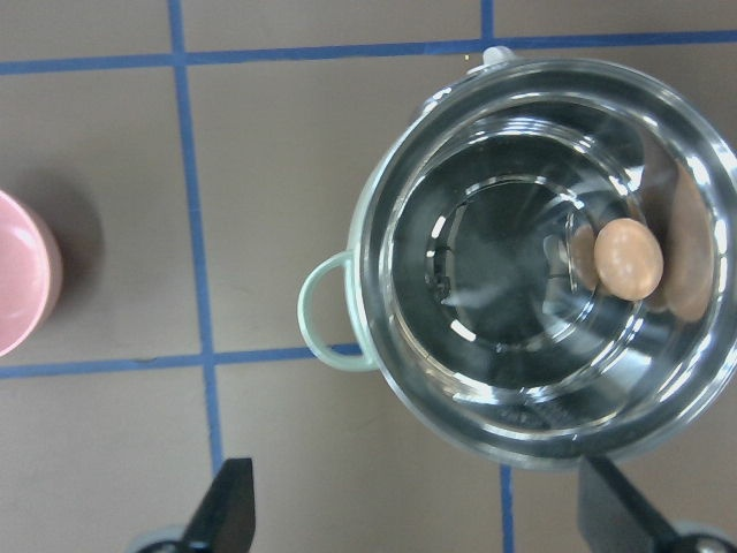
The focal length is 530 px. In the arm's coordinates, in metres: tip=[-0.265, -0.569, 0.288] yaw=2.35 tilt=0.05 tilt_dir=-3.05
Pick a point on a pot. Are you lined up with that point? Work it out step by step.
Pot: at (485, 316)
Going straight down, the gripper lands at: (385, 362)
Gap right in the image ≈ 0.083 m
Gap up in the image ≈ 0.011 m
Image right, in the arm's axes = (cos(yaw), sin(yaw)) = (cos(2.35), sin(2.35)) = (-0.703, 0.711)
Image up, in the arm's axes = (-sin(yaw), cos(yaw)) = (-0.711, -0.703)
Move = gap right * image right + gap up * image up = 0.083 * (-0.703, 0.711) + 0.011 * (-0.711, -0.703) = (-0.066, 0.051) m
New position = tip + move = (-0.265, -0.569) + (-0.066, 0.051) = (-0.331, -0.518) m
Length of the move = sqrt((-0.066)^2 + 0.051^2) = 0.083 m
Lined up (within 0.02 m)? 0.083 >= 0.02, so no
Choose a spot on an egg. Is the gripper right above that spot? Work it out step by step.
Egg: at (628, 256)
Going straight down, the gripper lands at: (385, 362)
Gap right in the image ≈ 0.173 m
Gap up in the image ≈ 0.057 m
Image right, in the arm's axes = (cos(yaw), sin(yaw)) = (cos(2.35), sin(2.35)) = (-0.703, 0.711)
Image up, in the arm's axes = (-sin(yaw), cos(yaw)) = (-0.711, -0.703)
Move = gap right * image right + gap up * image up = 0.173 * (-0.703, 0.711) + 0.057 * (-0.711, -0.703) = (-0.162, 0.083) m
New position = tip + move = (-0.265, -0.569) + (-0.162, 0.083) = (-0.427, -0.486) m
Length of the move = sqrt((-0.162)^2 + 0.083^2) = 0.182 m
Lined up (within 0.02 m)? 0.182 >= 0.02, so no
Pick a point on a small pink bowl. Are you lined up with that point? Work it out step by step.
Small pink bowl: at (29, 250)
Going straight down, the gripper lands at: (385, 362)
Gap right in the image ≈ -0.268 m
Gap up in the image ≈ 0.066 m
Image right, in the arm's axes = (cos(yaw), sin(yaw)) = (cos(2.35), sin(2.35)) = (-0.703, 0.711)
Image up, in the arm's axes = (-sin(yaw), cos(yaw)) = (-0.711, -0.703)
Move = gap right * image right + gap up * image up = -0.268 * (-0.703, 0.711) + 0.066 * (-0.711, -0.703) = (0.141, -0.237) m
New position = tip + move = (-0.265, -0.569) + (0.141, -0.237) = (-0.124, -0.806) m
Length of the move = sqrt(0.141^2 + (-0.237)^2) = 0.276 m
Lined up (within 0.02 m)? 0.276 >= 0.02, so no
